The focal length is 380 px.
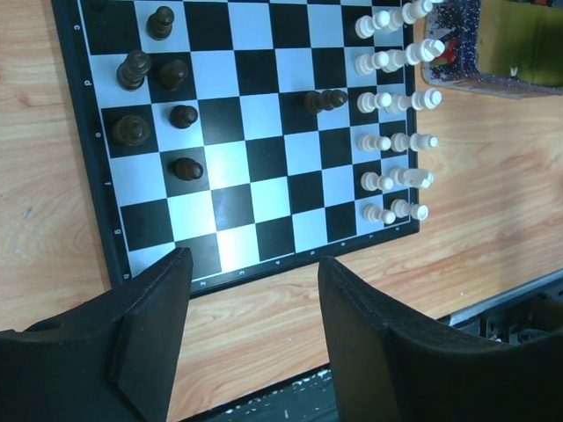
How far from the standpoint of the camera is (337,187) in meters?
0.325

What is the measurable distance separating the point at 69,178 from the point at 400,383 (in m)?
0.242

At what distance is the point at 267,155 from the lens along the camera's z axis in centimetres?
29.0

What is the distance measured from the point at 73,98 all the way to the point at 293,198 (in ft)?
0.558

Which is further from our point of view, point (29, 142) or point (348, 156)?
point (348, 156)

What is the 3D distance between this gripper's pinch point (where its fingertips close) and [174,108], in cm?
14.5

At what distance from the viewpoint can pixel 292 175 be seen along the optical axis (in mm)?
303

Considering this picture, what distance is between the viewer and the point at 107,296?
0.303 ft

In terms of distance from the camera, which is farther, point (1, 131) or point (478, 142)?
point (478, 142)

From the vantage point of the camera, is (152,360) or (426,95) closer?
(152,360)

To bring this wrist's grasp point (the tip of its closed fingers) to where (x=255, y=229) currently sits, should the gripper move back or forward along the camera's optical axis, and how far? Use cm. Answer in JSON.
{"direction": "forward", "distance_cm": 14.5}

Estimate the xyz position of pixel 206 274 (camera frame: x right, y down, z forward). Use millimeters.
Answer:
(-56, 48, 280)

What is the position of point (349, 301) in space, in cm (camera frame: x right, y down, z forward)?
(1.7, 2.3, 9.9)

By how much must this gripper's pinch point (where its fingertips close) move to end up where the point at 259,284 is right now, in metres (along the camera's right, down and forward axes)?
(-0.008, 0.042, 0.172)

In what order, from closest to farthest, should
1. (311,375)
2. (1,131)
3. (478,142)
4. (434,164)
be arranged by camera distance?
(1,131), (311,375), (434,164), (478,142)

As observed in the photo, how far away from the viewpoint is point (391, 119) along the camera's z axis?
1.127 ft

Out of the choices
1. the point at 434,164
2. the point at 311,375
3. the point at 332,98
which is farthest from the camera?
the point at 434,164

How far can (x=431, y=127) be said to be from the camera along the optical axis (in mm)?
391

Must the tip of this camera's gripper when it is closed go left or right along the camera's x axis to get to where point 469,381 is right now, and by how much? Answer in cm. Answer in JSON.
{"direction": "right", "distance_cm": 3.5}

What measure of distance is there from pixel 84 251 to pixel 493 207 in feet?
1.422

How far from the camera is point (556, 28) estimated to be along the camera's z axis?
1.304 ft

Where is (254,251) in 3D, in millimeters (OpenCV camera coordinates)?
(-21, 32, 296)

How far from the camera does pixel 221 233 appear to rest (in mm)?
281

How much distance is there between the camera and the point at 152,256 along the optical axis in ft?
0.847

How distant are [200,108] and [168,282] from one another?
0.586ft

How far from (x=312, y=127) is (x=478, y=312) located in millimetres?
332

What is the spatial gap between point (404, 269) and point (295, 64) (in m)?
0.235
